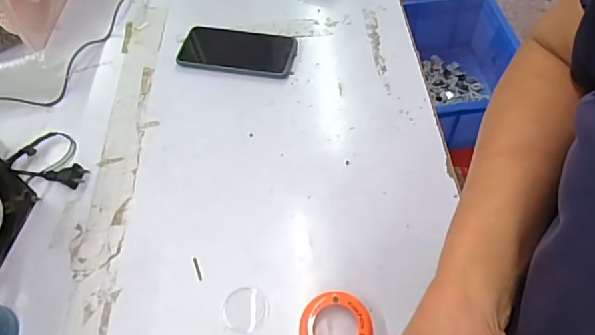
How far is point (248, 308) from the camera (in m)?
0.45
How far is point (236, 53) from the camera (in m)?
0.66
